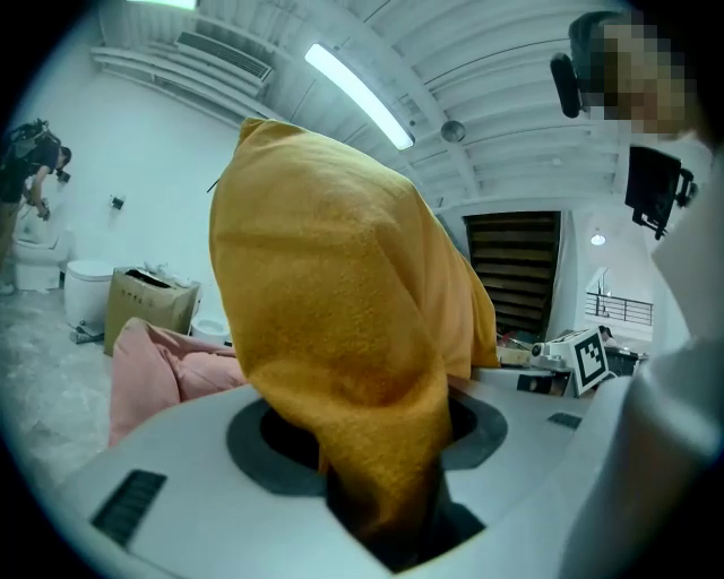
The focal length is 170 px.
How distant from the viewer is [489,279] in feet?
8.343

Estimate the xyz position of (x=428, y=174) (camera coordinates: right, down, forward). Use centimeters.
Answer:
(80.7, -145.1, 189.5)

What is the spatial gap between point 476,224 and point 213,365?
2.875 metres

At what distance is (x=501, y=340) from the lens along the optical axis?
1.476 metres

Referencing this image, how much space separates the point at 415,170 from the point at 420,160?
0.575ft

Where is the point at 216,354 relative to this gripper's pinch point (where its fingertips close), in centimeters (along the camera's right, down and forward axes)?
(-32.3, 9.0, 17.0)

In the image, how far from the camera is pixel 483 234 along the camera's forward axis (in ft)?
7.140

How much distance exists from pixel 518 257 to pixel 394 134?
87.78 inches

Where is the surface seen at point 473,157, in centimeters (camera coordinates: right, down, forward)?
(117.3, -141.0, 140.6)

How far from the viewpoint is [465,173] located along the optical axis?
147.1 centimetres

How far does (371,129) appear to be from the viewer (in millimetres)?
1506

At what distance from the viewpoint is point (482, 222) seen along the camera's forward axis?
6.638ft

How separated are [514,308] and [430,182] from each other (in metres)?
2.474

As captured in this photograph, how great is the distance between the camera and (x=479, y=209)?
1.820 meters

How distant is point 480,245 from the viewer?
2365mm

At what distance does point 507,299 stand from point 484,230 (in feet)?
4.074

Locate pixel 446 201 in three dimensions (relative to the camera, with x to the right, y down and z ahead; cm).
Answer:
(118.3, -125.2, 221.5)

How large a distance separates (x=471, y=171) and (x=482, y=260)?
1476 millimetres

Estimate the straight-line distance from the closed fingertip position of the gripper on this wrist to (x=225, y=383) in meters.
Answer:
0.345

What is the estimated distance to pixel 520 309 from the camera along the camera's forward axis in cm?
228.8
